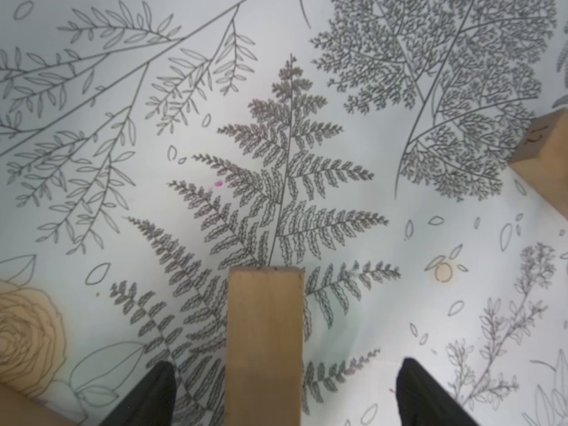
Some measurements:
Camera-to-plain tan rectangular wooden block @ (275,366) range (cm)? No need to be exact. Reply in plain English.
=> The plain tan rectangular wooden block @ (275,366) lies at roughly 10 cm from the camera.
